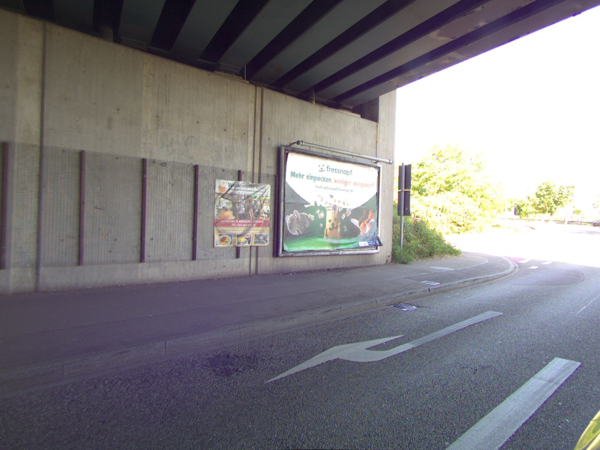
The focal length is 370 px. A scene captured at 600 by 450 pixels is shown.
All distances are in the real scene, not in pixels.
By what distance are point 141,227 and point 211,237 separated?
1.49 metres

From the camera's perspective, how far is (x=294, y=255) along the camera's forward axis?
9.89 metres

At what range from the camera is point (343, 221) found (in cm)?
1077

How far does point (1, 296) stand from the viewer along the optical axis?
607 centimetres

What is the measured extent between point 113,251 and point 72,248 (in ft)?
2.13

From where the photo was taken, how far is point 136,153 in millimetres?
7460

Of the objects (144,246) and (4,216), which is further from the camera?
(144,246)

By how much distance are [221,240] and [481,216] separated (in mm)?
49499

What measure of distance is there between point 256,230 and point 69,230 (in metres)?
3.83

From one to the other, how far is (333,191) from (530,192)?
208 ft

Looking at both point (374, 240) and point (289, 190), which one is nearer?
point (289, 190)

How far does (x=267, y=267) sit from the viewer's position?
9358 millimetres

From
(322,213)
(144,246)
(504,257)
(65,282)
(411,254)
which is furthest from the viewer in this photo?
(504,257)

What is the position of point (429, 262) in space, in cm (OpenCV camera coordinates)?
(447, 124, 1266)

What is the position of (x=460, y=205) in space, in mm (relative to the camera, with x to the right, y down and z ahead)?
(21122, -2475, 47968)

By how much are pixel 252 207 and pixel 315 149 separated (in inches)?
95.2

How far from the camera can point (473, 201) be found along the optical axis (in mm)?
49275

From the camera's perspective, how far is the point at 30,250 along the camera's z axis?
257 inches

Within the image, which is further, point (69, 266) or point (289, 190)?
point (289, 190)

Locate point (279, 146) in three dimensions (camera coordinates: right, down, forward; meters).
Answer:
(-0.51, -1.94, 9.47)

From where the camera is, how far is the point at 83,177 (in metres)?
6.88

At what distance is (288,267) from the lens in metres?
9.74

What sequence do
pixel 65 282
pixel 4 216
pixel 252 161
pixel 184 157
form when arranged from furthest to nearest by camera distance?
pixel 252 161 > pixel 184 157 > pixel 65 282 > pixel 4 216
